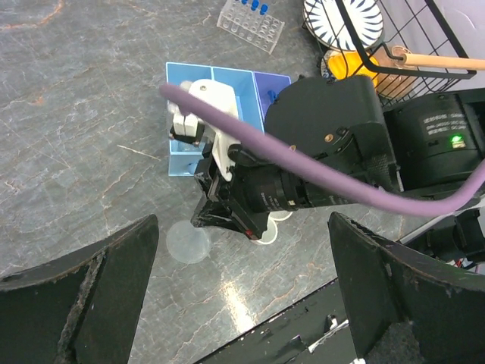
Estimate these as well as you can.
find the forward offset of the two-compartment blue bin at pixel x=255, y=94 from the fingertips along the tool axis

35.8 cm

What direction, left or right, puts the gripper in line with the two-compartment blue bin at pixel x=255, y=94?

right

